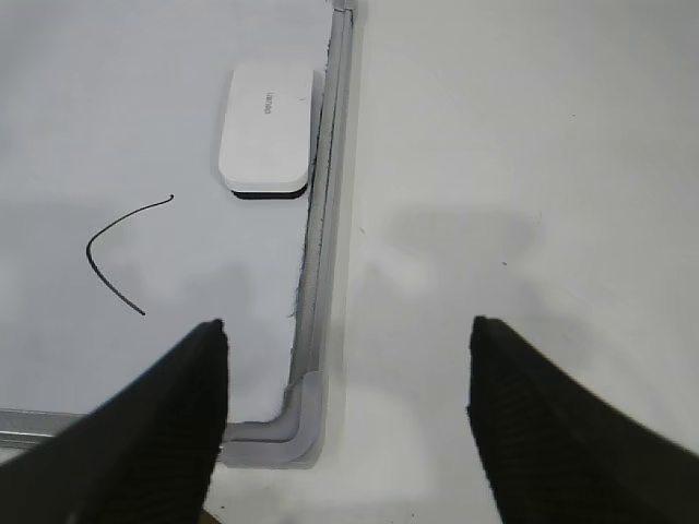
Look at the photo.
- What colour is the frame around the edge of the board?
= Grey
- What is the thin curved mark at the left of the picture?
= A black drawn line
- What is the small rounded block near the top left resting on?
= It is resting on the whiteboard.
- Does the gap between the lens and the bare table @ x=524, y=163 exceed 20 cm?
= yes
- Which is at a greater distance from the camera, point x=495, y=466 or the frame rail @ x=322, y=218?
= frame rail @ x=322, y=218
